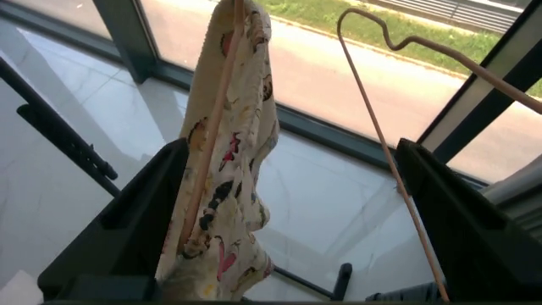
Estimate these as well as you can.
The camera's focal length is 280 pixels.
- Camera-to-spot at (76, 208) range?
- about 118.7 centimetres
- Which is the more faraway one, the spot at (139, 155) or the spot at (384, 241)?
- the spot at (139, 155)
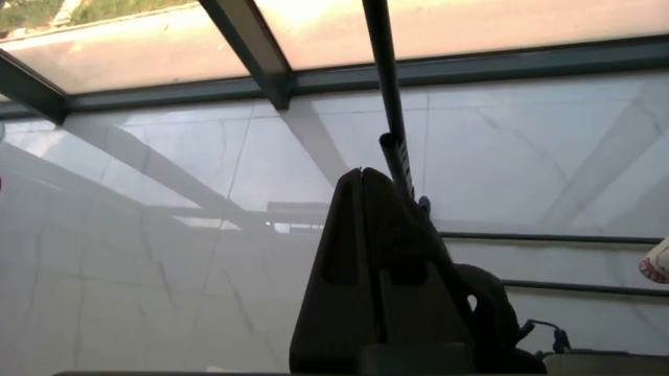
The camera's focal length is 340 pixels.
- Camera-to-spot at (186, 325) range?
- about 129.5 centimetres
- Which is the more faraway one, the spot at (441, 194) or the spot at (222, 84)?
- the spot at (222, 84)
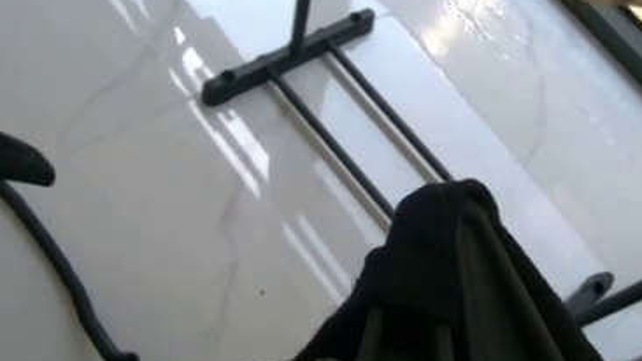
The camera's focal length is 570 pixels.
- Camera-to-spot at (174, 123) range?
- about 103.1 centimetres
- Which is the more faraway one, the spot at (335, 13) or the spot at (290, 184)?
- the spot at (335, 13)
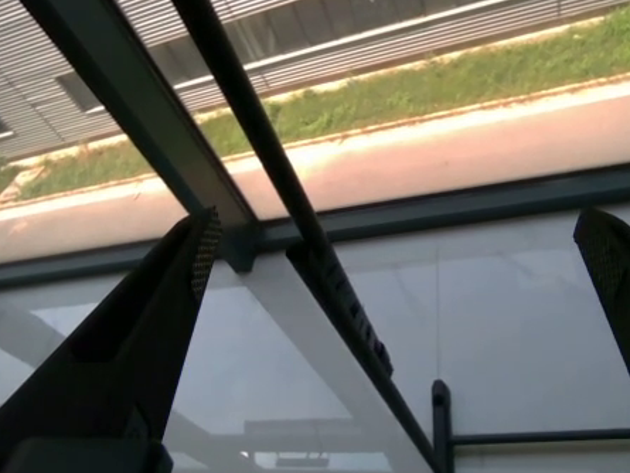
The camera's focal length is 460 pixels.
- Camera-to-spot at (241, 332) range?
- about 131.1 centimetres
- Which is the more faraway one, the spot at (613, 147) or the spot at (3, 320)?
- the spot at (3, 320)
